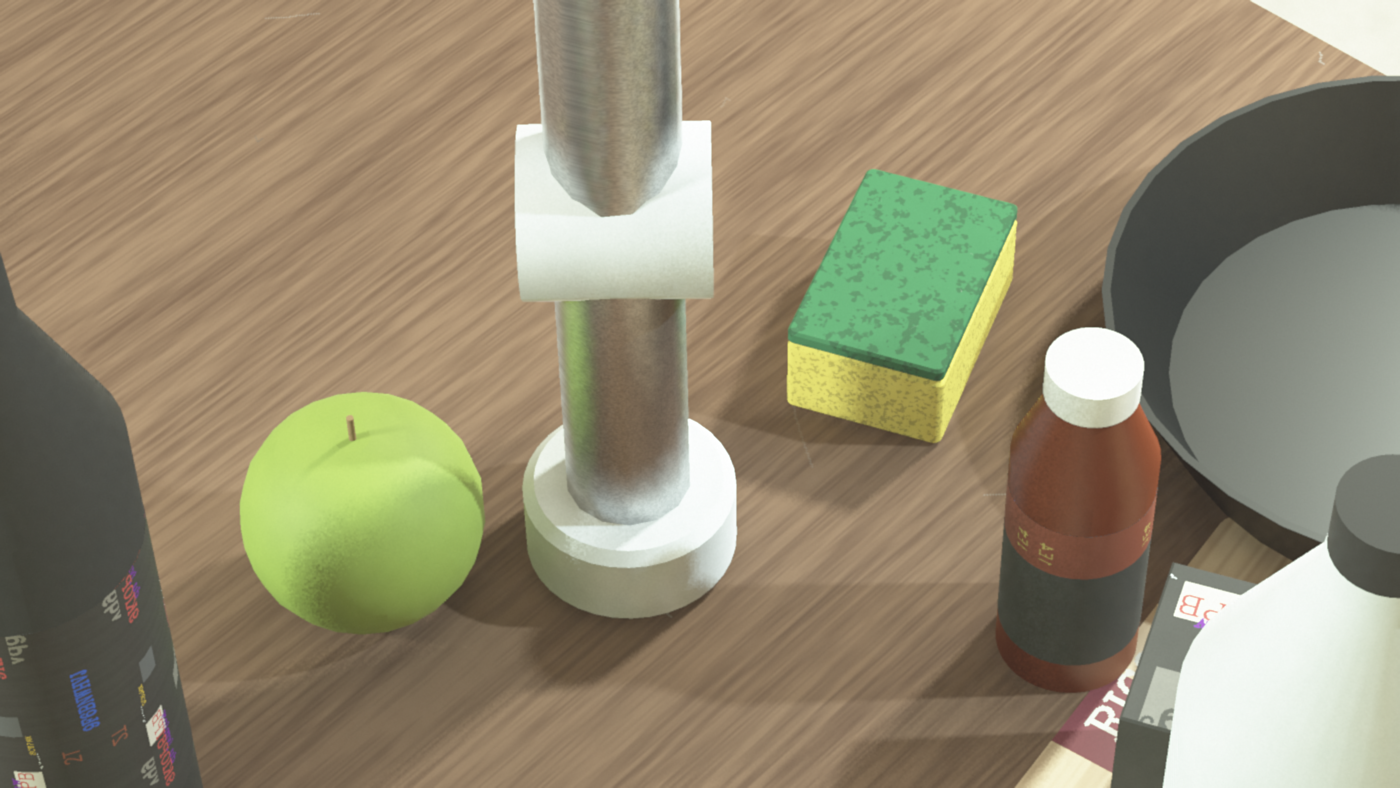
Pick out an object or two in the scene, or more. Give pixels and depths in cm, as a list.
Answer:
- sponge [901,305]: 119.5 cm

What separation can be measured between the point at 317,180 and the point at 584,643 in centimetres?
25.0

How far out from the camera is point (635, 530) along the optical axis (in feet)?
3.718

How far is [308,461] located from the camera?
110.5 cm

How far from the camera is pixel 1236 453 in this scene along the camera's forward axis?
3.913 feet

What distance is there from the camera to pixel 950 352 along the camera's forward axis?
1.180 meters

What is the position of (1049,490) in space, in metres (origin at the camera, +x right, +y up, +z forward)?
(0.109, -0.030, 1.060)

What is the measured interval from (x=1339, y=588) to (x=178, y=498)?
1.723 ft

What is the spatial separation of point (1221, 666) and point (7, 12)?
2.341 ft

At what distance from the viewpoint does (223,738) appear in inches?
44.15

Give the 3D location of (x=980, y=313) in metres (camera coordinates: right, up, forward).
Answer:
(0.100, 0.029, 1.211)

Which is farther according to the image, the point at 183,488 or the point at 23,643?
the point at 183,488

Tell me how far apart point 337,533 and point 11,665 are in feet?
0.503

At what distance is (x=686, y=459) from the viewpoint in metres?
1.132

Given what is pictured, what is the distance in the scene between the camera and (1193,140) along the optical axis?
1240 mm

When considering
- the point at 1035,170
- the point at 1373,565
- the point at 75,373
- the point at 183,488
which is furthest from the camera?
the point at 1035,170

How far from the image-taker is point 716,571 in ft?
3.783

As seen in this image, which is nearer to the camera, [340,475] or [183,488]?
[340,475]
